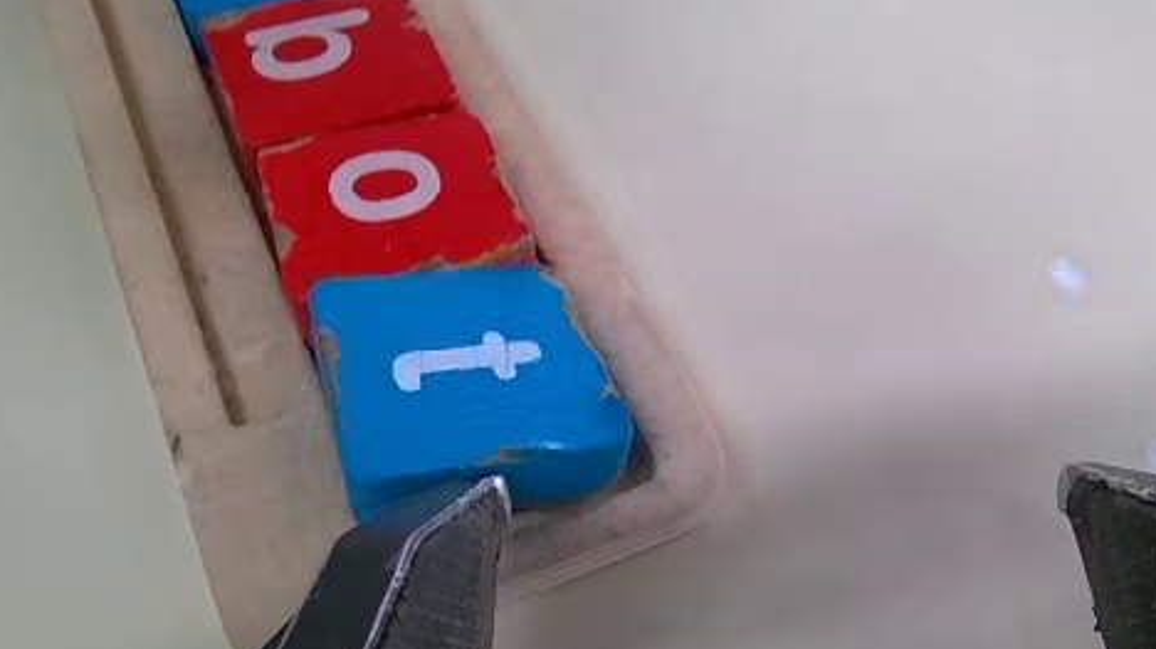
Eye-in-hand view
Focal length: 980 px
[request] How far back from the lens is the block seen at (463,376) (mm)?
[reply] Roughly 109 mm.
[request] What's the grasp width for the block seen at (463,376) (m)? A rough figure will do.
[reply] Approximately 0.03 m.
